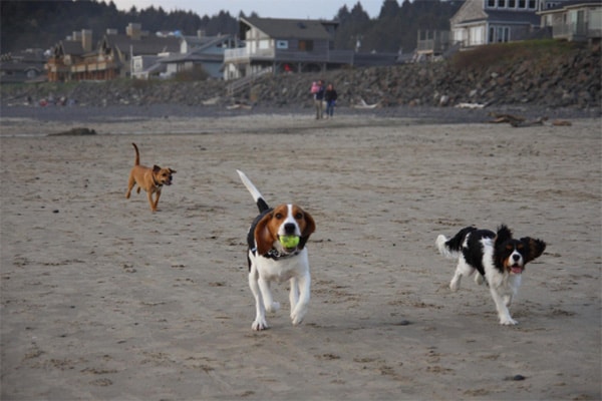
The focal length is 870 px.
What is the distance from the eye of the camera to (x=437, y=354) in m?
5.07

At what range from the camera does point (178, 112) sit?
46969mm

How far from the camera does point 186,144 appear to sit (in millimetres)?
21359

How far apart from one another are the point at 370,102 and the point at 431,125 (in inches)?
853

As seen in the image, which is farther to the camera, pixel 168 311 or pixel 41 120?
pixel 41 120

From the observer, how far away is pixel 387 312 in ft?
19.8

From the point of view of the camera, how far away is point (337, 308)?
245 inches

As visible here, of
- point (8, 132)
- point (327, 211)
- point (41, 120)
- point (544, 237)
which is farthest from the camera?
point (41, 120)

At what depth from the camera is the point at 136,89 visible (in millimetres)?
78438

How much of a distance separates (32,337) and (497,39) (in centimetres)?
6004

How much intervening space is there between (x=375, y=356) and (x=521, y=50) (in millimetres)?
44414

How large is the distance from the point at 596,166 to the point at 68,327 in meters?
11.3

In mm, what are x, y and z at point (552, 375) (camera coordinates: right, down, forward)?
(1354, 943, 4664)

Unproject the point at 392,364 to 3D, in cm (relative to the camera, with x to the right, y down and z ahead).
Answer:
(52, 93, 488)

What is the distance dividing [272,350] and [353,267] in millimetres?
2425

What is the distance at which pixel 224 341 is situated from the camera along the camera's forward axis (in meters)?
5.35

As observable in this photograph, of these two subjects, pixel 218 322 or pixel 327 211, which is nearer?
pixel 218 322

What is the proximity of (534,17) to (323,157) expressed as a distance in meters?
50.0

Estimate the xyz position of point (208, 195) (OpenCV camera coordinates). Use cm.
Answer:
(-130, -6, 1214)

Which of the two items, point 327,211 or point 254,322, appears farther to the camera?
point 327,211

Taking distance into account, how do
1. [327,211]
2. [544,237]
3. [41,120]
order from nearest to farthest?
[544,237] < [327,211] < [41,120]

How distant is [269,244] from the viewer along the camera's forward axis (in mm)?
5398

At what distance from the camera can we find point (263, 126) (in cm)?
3002
